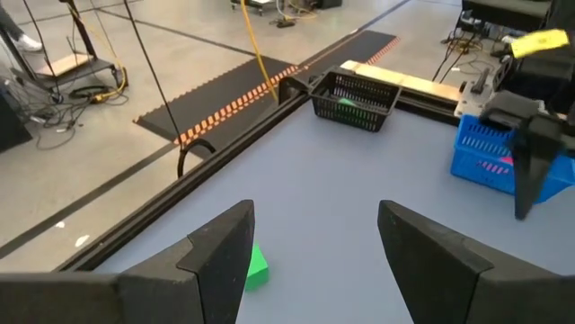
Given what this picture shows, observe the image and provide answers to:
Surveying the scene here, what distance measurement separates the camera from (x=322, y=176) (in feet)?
1.507

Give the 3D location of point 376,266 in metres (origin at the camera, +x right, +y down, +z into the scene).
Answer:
(0.104, 0.121, 0.345)

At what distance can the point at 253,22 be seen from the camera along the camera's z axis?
3.990 metres

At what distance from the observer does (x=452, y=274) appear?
6.4cm

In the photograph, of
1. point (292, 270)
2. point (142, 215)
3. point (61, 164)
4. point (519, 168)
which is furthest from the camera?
point (61, 164)

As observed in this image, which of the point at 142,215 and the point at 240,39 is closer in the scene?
the point at 142,215

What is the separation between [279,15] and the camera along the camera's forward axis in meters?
4.223

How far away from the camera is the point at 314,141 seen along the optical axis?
0.529 meters

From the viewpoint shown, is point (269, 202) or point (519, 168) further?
point (269, 202)

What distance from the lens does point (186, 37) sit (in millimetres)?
3488

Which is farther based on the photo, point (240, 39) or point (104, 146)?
point (240, 39)

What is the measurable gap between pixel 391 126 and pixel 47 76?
2.759 meters

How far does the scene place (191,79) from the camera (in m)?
2.630

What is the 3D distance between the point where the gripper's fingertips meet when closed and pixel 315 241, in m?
0.273

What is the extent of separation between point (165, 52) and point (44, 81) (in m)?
1.188

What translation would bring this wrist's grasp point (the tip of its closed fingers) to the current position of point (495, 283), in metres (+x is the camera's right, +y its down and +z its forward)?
(0.028, 0.003, -0.057)

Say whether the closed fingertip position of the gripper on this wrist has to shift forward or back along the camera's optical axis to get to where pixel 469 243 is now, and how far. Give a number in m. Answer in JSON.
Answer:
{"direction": "back", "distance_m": 0.040}

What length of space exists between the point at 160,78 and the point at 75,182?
4.341 feet

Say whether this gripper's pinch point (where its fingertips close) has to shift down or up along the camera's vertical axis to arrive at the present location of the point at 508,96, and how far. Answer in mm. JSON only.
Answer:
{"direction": "up", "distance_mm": 80}

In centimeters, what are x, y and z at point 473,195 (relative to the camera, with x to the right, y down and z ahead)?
(27.5, 4.6, 43.4)

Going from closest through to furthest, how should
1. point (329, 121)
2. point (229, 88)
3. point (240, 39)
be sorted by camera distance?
point (329, 121)
point (229, 88)
point (240, 39)

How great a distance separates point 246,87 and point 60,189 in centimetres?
150.2

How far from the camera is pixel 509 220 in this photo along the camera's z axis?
398 mm

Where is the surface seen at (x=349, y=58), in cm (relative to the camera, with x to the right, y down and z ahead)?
(62.9, -110.8, 304.0)

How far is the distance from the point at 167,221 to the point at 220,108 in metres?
1.958

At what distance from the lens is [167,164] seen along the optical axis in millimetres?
1768

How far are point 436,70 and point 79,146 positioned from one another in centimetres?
308.2
